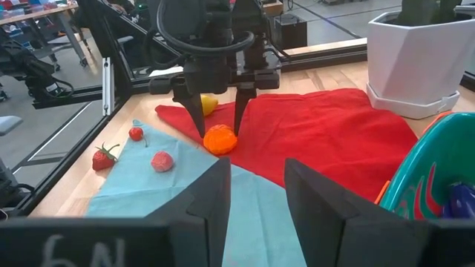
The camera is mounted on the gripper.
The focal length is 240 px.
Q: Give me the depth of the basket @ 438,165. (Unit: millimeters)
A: Roughly 229mm.
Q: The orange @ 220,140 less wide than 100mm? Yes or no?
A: yes
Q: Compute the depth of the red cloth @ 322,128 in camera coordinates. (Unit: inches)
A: Its depth is about 15.1in.
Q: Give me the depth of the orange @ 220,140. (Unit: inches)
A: That's 14.6in.
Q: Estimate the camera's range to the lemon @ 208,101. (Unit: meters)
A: Maybe 0.474m.
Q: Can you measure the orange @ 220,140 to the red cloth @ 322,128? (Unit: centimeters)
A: Best guess: 16.4cm.
